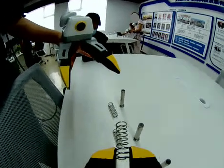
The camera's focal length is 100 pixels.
Looking at the spot at pixel (105, 19) and the spot at pixel (103, 79), the one further back is the spot at pixel (105, 19).
Depth comparison of the spot at pixel (160, 51) and the spot at pixel (147, 33): the farther is the spot at pixel (147, 33).
Along the viewing axis, the spot at pixel (87, 98) lies beyond the spot at pixel (123, 119) by 7.6 cm.
